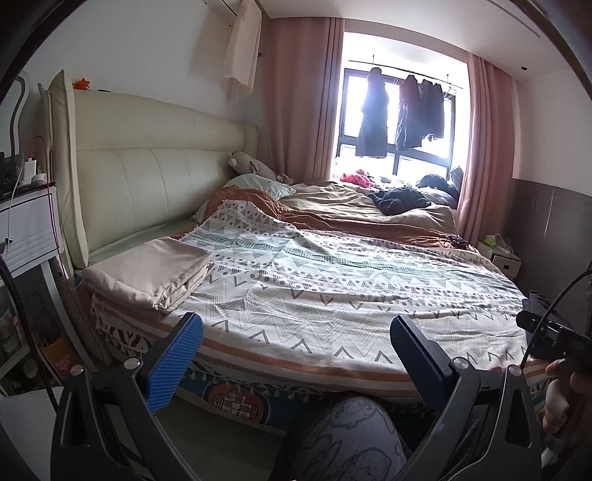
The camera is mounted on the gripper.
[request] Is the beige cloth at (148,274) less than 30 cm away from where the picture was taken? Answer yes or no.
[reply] no
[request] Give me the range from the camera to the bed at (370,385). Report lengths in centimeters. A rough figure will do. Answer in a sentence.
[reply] I'd say 35 cm.
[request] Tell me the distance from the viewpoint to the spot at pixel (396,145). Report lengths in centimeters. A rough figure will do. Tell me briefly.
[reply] Estimated at 226 cm.
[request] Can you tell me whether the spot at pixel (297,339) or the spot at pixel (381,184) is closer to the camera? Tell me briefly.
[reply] Going with the spot at pixel (297,339).
